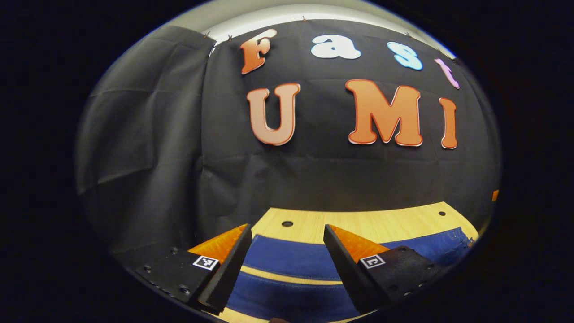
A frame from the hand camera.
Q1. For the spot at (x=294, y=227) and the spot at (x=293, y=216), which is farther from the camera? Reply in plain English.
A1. As for the spot at (x=294, y=227) and the spot at (x=293, y=216), the farther away is the spot at (x=293, y=216).

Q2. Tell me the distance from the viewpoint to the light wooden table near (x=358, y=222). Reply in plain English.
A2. The camera is separated from the light wooden table near (x=358, y=222) by 61 cm.

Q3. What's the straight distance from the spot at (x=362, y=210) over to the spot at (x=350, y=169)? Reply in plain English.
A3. Taking depth into account, the spot at (x=362, y=210) and the spot at (x=350, y=169) are 30 cm apart.

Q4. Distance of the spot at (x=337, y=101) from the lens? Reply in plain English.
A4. By my estimate, the spot at (x=337, y=101) is 55 cm from the camera.

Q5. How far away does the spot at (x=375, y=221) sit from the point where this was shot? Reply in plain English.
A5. The spot at (x=375, y=221) is at a depth of 58 cm.

